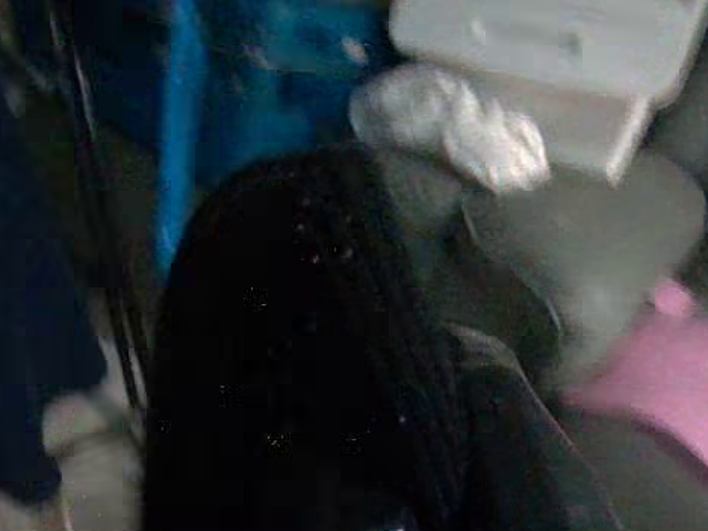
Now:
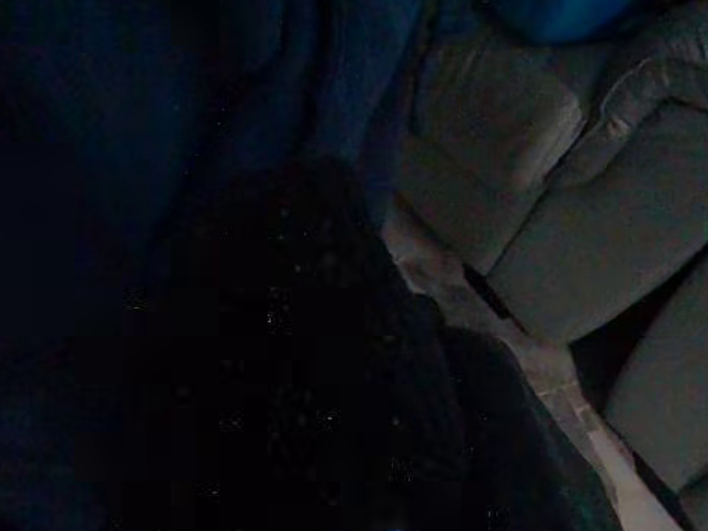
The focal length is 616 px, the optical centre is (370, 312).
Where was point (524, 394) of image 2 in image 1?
on the gripper
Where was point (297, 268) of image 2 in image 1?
moved
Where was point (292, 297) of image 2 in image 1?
moved
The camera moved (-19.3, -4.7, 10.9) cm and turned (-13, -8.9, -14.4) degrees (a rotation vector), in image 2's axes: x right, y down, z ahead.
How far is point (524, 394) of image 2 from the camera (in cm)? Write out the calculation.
Same point in image 1: it moves with the camera, so can't triangulate
Depth by eye ≈ 6.6 cm
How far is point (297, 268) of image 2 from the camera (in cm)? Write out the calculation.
Same point in image 1: it moved, so can't triangulate
Depth by eye ≈ 6.3 cm
